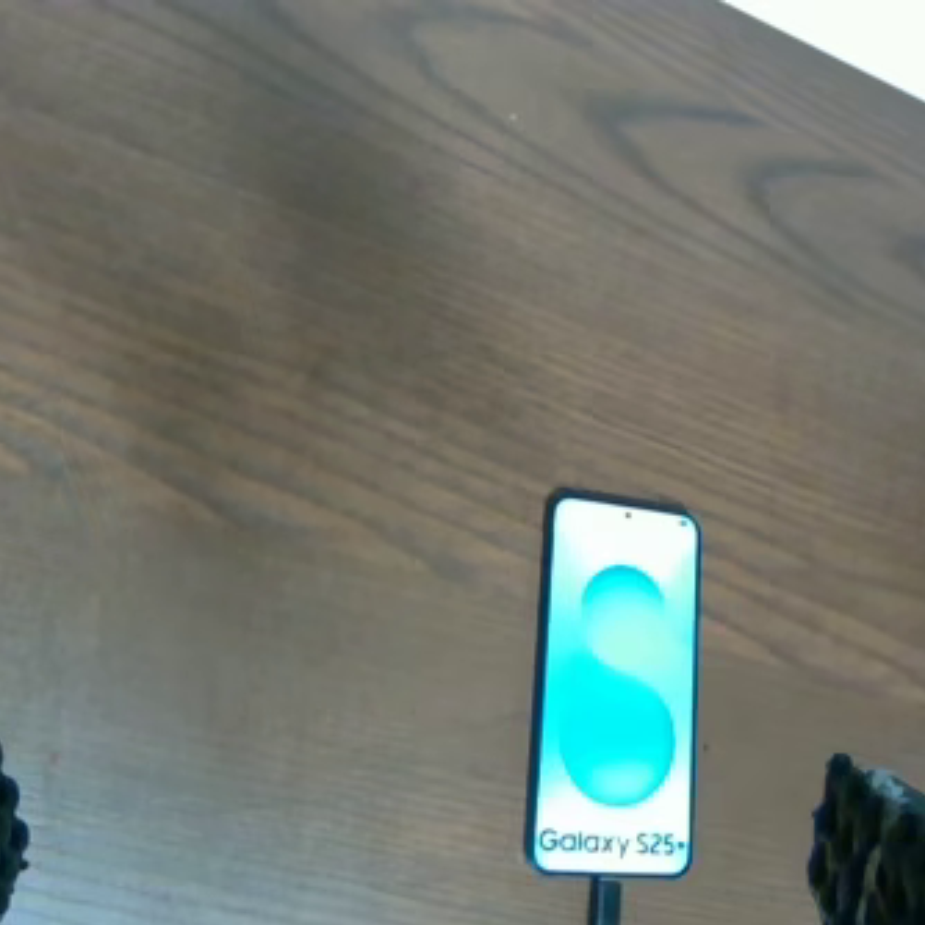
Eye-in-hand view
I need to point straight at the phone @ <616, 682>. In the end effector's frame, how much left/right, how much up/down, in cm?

8.3 cm right, 16.8 cm down.

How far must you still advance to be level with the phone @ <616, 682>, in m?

About 0.241 m.

